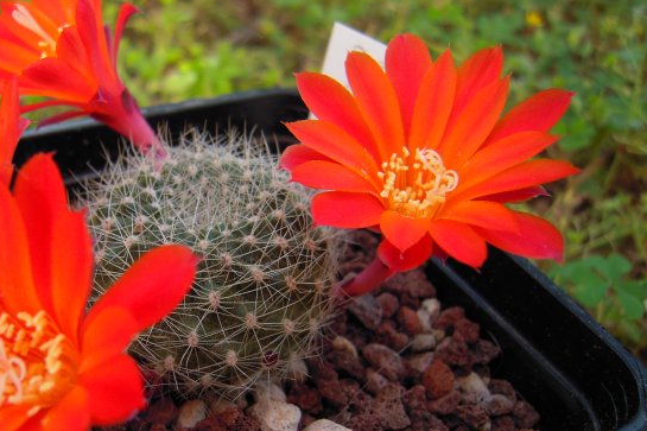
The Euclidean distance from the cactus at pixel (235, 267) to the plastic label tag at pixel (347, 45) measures 59 mm.
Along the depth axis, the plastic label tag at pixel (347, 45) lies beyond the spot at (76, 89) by 30 mm.
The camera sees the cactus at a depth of 187 mm.
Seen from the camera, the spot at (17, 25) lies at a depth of 201 mm.
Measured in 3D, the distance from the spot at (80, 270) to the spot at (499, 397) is 89 mm.
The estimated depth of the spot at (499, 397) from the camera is 207 mm.
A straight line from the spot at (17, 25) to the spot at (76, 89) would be 19 mm long.
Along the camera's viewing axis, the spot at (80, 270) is 155 mm out.
